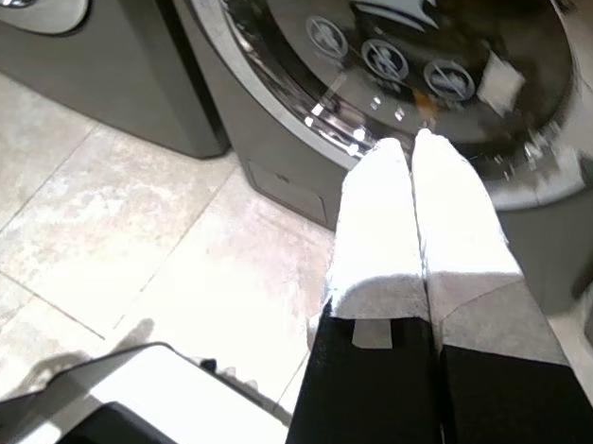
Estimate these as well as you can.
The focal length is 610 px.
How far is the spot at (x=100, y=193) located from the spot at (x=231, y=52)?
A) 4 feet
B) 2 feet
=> B) 2 feet
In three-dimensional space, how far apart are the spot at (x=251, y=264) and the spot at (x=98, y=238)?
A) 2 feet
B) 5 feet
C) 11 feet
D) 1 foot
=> D) 1 foot
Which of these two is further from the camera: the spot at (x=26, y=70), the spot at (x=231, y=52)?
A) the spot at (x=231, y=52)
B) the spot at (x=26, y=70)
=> B) the spot at (x=26, y=70)
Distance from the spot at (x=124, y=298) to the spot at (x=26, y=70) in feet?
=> 2 feet
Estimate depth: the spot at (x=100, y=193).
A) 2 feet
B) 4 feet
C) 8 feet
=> B) 4 feet
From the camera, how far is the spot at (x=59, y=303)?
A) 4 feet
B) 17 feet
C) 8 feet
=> A) 4 feet
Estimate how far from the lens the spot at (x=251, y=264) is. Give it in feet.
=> 4 feet
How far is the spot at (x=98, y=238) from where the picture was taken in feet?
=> 4 feet
